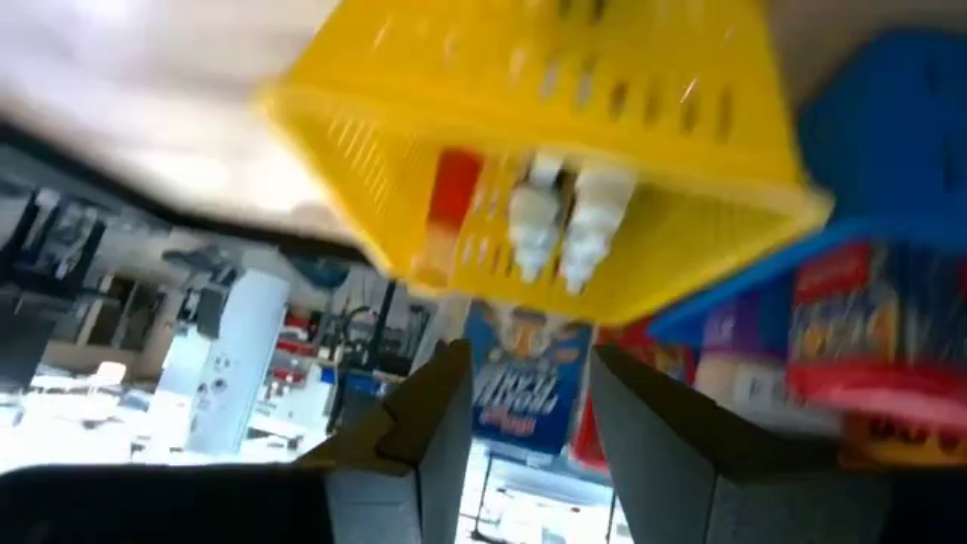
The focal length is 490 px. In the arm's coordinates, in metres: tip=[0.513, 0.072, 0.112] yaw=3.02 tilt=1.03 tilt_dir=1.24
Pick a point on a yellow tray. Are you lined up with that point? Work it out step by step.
Yellow tray: pixel (629, 82)
Going straight down, the gripper lands at: (639, 26)
Offset right in the picture: about -0.001 m
Offset up in the picture: about 0.029 m (measured in the arm's xy plane; from this camera angle, the point appears below the landing spot)
Picture right, in the arm's axes = (cos(yaw), sin(yaw)) = (cos(3.02), sin(3.02)) = (-0.993, 0.121)
Picture up, in the arm's axes = (-sin(yaw), cos(yaw)) = (-0.121, -0.993)
Move = offset right * picture right + offset up * picture up = -0.001 * (-0.993, 0.121) + 0.029 * (-0.121, -0.993) = (-0.003, -0.029) m
New position = tip + move = (0.513, 0.072) + (-0.003, -0.029) = (0.510, 0.043) m
Distance to move = sqrt((-0.003)^2 + (-0.029)^2) = 0.029 m
Lined up (within 0.02 m)? 0.029 >= 0.02, so no
